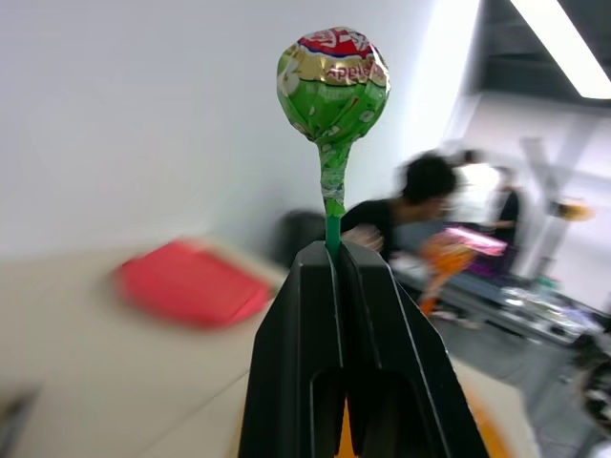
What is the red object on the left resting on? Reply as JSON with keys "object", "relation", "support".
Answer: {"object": "red object", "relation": "on", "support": "light-colored table"}
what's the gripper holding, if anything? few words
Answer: A wrapped lollipop, by its stick
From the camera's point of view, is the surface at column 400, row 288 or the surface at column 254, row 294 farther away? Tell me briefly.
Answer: the surface at column 254, row 294
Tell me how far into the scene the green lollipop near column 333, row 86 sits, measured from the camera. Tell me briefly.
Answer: 94 mm, roughly.
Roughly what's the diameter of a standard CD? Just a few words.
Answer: About 12 cm
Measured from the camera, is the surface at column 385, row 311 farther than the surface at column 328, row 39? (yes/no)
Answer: no
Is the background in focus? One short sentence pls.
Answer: No, the background is heavily blurred.
